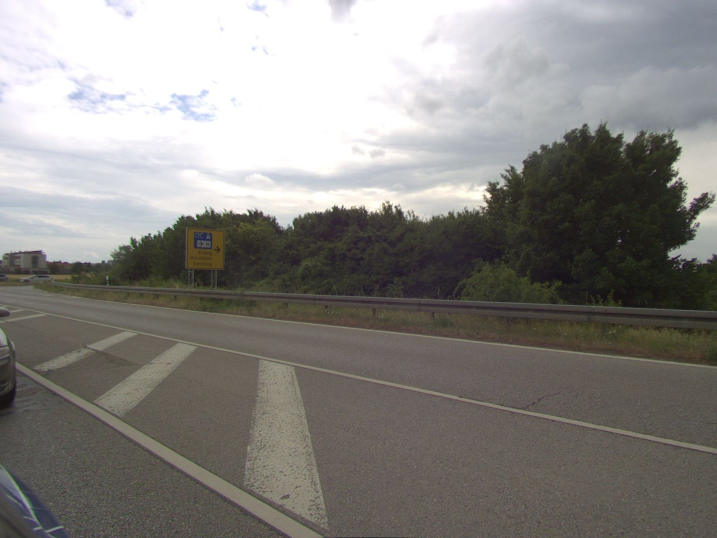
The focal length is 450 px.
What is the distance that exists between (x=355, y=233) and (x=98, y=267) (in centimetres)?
2532

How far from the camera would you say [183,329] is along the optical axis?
40.2 feet

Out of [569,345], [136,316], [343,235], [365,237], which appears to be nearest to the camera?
[569,345]

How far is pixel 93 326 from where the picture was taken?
525 inches

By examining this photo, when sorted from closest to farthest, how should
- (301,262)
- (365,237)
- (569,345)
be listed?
(569,345) < (365,237) < (301,262)

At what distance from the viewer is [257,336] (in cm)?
1055

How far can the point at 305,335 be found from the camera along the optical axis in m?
10.3

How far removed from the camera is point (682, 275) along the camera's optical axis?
17959 millimetres

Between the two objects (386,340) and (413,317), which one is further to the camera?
(413,317)

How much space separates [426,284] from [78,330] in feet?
50.2

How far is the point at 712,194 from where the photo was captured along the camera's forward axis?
57.2 ft

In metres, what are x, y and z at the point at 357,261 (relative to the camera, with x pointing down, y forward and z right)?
(-0.47, 27.60, -0.03)

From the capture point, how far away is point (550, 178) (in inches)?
723

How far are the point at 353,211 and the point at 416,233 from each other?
9.14 meters

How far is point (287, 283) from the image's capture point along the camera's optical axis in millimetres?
28491

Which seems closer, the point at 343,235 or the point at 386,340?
the point at 386,340

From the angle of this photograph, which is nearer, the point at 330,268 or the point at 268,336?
the point at 268,336

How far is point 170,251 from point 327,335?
2925 cm

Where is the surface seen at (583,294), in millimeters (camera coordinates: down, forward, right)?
(984, 17318, 8867)

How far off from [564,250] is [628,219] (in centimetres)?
285

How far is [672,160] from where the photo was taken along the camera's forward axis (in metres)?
17.1

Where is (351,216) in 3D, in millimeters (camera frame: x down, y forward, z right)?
(-3756, 32726, -523)

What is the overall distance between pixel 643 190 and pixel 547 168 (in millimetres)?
4646
